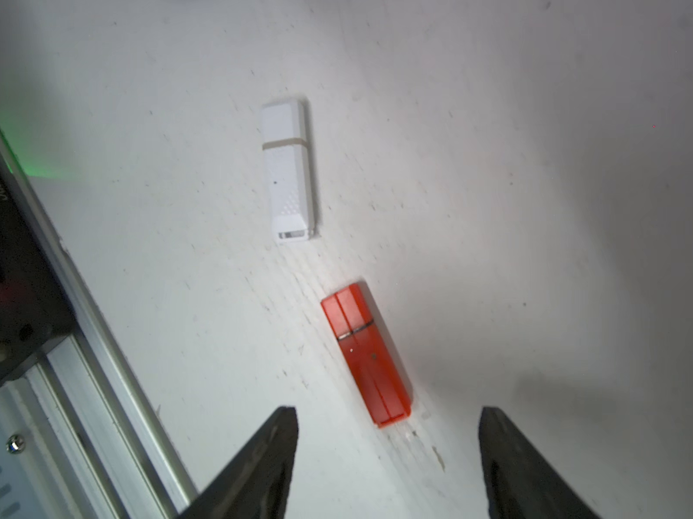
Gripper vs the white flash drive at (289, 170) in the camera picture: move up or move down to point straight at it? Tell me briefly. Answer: Move up in the image.
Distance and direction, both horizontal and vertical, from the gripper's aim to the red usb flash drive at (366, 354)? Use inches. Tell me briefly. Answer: Shift 0.2 inches left and 0.1 inches up.
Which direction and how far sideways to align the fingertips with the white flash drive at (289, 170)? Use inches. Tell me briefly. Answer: It comes to 1.5 inches left.
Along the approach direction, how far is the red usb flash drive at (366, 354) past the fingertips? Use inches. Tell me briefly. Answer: Looks like 1.0 inches.
